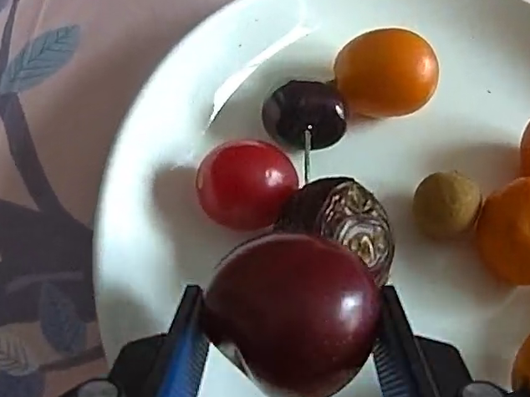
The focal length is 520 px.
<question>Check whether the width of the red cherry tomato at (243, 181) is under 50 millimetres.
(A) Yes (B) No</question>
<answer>(A)</answer>
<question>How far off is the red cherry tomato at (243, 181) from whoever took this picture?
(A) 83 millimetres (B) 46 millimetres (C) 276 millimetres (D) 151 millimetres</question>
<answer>(D)</answer>
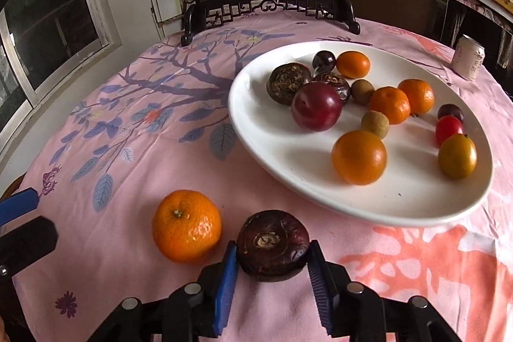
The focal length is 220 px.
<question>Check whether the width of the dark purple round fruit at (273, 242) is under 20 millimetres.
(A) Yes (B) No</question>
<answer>(B)</answer>
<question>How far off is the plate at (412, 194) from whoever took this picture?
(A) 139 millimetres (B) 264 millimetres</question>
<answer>(A)</answer>
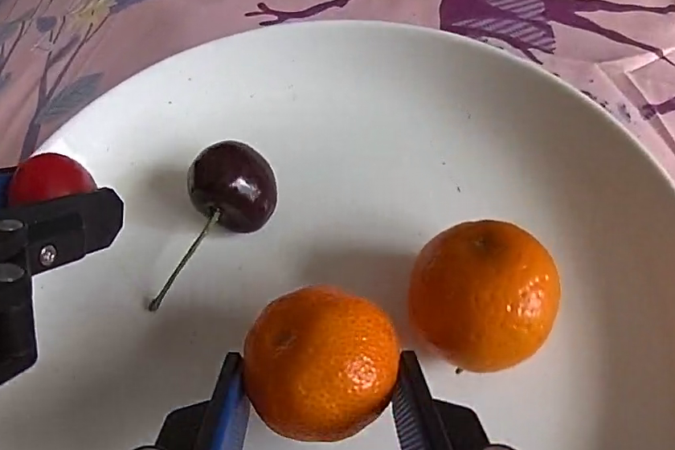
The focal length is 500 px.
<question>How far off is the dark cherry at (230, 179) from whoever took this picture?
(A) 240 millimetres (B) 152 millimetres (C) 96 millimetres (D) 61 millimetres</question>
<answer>(B)</answer>
